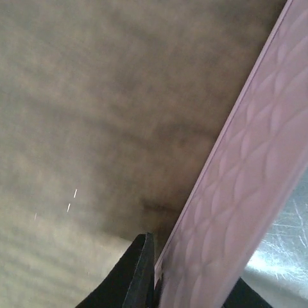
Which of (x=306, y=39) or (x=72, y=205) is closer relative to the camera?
(x=306, y=39)

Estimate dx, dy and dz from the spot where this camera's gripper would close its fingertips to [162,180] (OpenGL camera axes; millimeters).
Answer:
(-4, 25, 0)

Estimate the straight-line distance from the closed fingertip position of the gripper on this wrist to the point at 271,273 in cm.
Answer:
4.6

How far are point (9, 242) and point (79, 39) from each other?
8.1 centimetres

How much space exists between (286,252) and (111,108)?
0.090 m

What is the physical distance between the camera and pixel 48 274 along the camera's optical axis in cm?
10.5

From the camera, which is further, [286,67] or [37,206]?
[37,206]

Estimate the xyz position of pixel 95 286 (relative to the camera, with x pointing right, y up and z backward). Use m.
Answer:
(-0.024, -0.055, -0.106)

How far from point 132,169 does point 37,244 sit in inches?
1.93

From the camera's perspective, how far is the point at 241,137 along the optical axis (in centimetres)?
7.3

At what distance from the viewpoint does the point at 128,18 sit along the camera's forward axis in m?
0.082

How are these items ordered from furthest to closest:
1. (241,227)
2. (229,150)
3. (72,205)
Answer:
(72,205)
(229,150)
(241,227)

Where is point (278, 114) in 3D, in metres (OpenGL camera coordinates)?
(0.030, 0.010, -0.059)

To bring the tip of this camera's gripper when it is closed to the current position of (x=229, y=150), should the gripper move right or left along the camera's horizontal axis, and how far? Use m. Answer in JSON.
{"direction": "right", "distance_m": 0.017}

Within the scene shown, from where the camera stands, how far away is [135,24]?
0.083 meters

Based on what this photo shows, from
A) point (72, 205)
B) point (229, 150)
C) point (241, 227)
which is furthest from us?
point (72, 205)

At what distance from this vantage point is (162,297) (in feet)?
0.259

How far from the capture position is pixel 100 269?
10.5cm

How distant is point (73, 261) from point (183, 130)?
69 mm

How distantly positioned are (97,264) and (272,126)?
0.282ft

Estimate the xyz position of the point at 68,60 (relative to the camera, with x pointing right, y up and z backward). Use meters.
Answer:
(-0.028, 0.031, -0.085)

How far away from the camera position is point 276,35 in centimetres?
7.8

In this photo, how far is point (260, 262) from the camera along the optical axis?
0.327ft

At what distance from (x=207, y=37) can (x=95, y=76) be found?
0.040m

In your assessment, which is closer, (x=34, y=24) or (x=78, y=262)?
(x=34, y=24)

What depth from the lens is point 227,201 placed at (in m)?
0.065

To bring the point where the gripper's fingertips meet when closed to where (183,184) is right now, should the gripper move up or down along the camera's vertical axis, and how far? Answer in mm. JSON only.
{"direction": "up", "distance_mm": 24}
